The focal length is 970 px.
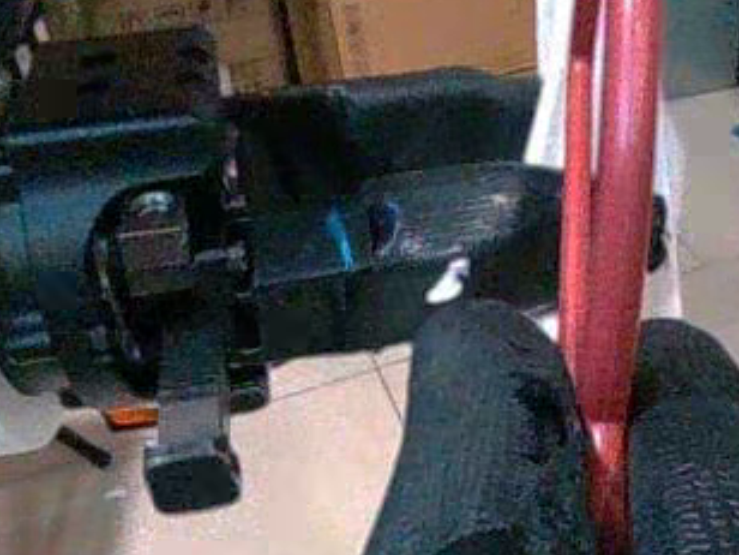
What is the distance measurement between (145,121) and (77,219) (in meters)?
0.016

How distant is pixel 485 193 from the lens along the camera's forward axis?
0.147m

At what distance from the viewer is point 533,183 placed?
0.145 meters

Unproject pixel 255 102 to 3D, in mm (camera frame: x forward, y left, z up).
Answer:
(151, 17, 27)

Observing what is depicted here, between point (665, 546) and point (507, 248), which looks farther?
point (507, 248)

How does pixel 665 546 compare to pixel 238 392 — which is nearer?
pixel 665 546

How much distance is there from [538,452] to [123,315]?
0.092 m

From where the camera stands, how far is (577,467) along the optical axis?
6.8 cm

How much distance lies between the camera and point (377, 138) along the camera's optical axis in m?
0.156

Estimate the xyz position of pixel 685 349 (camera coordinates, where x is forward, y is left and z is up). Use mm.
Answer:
(82, -28, -6)

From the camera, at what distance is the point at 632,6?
7.0cm

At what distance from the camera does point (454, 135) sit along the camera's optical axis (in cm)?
15.8

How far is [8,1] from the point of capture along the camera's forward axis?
123 mm

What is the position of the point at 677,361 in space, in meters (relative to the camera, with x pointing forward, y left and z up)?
(0.079, -0.026, -0.007)

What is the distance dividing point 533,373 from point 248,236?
0.268 feet

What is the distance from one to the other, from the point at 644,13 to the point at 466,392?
0.031 meters

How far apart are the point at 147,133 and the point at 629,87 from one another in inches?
3.23

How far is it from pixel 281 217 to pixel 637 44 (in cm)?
9.0

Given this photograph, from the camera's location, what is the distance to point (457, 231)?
0.145 metres

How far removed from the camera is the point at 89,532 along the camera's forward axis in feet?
3.598
